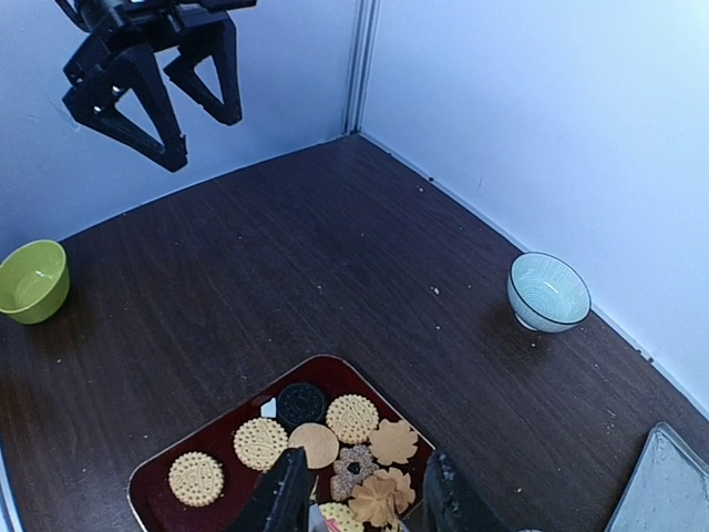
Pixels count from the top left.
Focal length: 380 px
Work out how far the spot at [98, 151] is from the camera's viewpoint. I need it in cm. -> 44.5 cm.
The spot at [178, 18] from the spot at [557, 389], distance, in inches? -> 19.2 in.
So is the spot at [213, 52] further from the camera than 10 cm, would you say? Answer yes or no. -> Yes.
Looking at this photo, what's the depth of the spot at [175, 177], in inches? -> 22.4 in.
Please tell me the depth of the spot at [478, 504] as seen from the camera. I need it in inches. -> 2.5 in.
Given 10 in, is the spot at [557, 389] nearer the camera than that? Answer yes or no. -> No.
